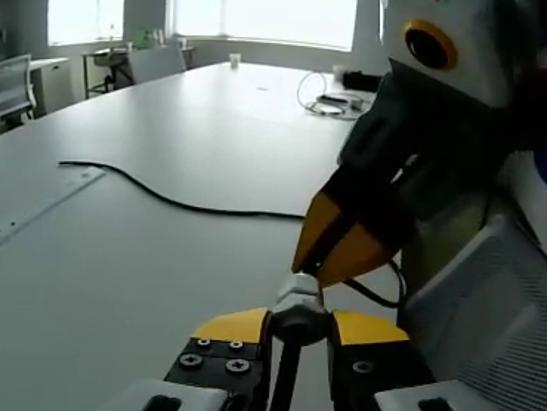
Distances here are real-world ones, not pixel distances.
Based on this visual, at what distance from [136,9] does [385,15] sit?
11.341 feet

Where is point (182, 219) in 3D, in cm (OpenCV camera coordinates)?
(-14.1, 2.3, 47.4)

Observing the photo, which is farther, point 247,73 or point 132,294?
point 247,73

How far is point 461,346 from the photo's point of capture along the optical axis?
24.2 centimetres

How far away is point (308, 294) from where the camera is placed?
123mm

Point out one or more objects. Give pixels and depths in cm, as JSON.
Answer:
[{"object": "gland", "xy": [300, 303], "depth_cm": 11.5}]

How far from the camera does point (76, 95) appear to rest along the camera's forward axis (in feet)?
10.105

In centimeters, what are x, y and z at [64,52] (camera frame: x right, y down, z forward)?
(-295.0, -198.1, 323.1)

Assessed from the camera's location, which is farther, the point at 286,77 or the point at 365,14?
the point at 365,14

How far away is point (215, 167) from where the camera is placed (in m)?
0.630

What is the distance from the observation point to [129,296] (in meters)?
0.336

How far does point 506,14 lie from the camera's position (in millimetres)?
79

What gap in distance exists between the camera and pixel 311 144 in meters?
0.774

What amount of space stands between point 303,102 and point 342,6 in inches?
60.01

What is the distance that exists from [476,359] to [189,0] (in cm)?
319.1

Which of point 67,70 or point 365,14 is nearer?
point 365,14

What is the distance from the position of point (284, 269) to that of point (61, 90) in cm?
367.3

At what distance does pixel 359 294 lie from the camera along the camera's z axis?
0.365 m
